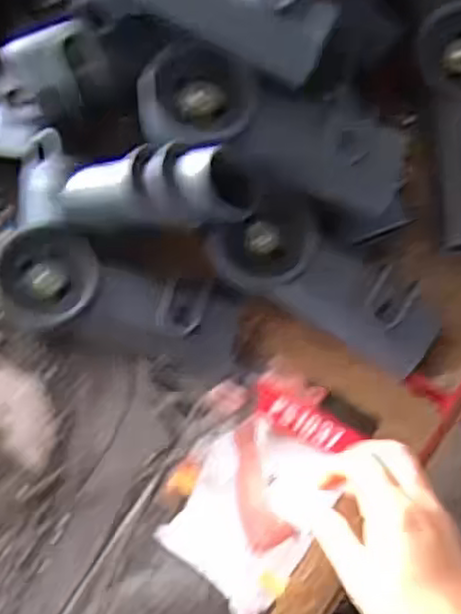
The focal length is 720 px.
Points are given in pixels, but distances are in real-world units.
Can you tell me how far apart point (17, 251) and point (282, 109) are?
19.2cm

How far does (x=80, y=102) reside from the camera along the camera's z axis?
0.476m

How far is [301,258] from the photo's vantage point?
480mm

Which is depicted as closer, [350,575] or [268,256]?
[350,575]

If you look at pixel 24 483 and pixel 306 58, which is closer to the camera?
pixel 306 58

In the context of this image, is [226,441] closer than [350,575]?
No

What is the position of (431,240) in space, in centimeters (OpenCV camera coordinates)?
(14.1, -4.5, 51.5)

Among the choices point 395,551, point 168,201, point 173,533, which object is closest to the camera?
point 395,551

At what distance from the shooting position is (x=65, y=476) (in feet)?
1.610

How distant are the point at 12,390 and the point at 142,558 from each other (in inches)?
6.00

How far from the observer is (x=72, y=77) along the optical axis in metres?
0.470

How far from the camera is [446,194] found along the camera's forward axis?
51.1 cm

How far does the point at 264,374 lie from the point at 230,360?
0.086 feet

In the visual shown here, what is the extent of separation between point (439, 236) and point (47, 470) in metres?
0.319

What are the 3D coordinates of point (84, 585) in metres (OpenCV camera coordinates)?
(-0.100, 0.190, 0.468)

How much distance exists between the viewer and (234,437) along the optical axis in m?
0.493

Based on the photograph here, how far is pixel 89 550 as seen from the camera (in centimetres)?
47.6

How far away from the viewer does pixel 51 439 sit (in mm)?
498

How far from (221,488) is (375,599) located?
14.3cm

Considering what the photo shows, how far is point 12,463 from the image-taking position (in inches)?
19.42

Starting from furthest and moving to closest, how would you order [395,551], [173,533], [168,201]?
[173,533], [168,201], [395,551]

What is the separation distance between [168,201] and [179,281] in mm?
72

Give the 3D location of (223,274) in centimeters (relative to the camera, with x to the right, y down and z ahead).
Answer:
(-0.5, -2.1, 48.0)
